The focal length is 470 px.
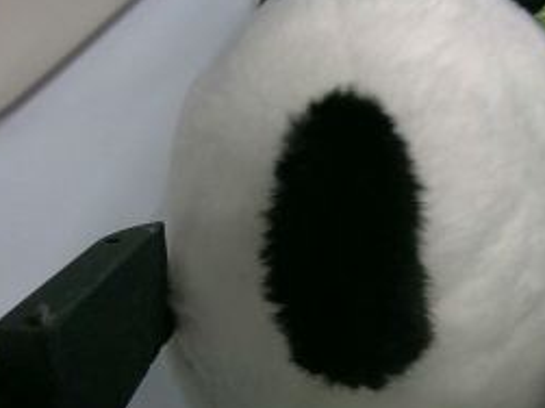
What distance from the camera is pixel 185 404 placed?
0.586 feet

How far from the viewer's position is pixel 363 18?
9.4 cm

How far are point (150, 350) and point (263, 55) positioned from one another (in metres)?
0.06

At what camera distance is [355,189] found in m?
0.08

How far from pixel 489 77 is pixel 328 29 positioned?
0.03 meters

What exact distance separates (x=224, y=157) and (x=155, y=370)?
0.406 ft

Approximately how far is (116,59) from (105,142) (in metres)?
0.06

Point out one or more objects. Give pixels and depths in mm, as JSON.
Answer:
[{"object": "plush", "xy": [394, 222], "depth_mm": 74}]

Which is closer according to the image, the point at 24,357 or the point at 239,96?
the point at 24,357

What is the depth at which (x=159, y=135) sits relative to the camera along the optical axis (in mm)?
243

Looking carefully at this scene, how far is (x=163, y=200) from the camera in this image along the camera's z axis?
0.22 meters

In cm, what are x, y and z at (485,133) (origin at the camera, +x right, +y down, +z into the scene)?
(4.2, -1.4, 8.9)

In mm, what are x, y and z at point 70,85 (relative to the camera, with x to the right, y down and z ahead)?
(-102, -61, 256)

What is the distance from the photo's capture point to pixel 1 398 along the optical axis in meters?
0.06

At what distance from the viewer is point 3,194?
0.22 meters

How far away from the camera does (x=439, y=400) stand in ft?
0.25

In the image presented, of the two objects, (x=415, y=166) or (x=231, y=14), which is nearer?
(x=415, y=166)

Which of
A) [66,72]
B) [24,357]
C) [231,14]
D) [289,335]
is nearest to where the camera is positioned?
[24,357]
